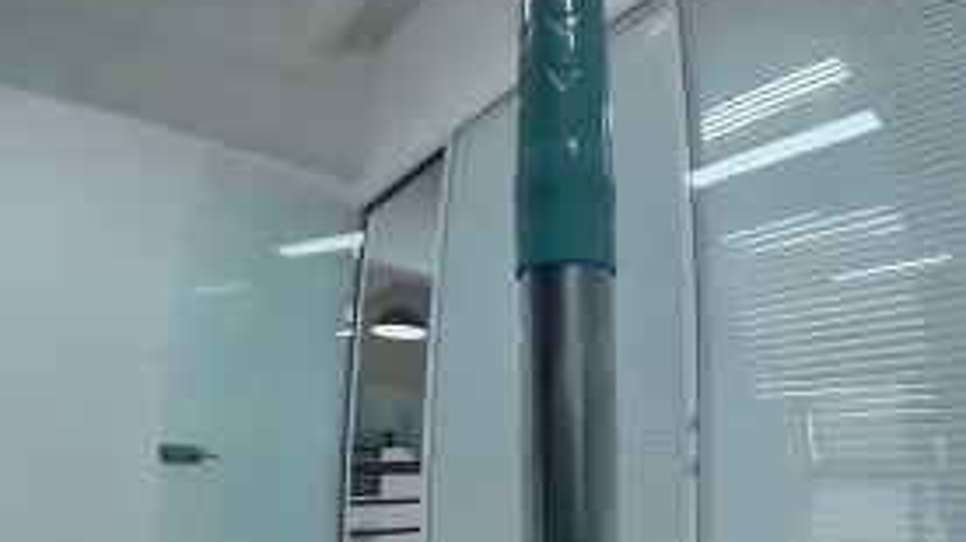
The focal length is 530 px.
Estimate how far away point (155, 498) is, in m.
1.709
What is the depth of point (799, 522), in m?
0.834
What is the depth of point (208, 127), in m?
2.151
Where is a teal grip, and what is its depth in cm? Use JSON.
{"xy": [561, 134], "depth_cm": 10.8}
